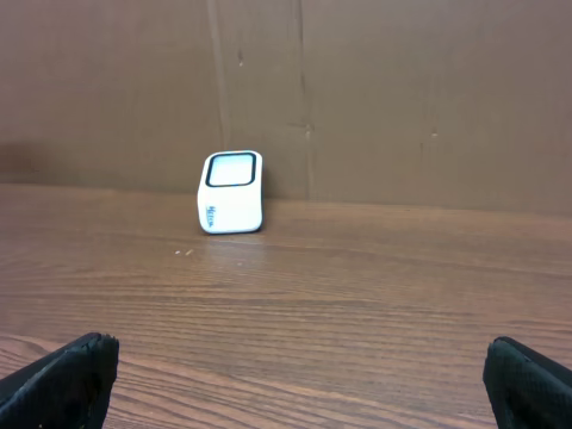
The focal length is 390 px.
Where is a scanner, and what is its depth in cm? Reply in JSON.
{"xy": [232, 190], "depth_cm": 54.4}
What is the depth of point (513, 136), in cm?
53.8
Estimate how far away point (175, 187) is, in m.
0.727
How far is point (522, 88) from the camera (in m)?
0.510
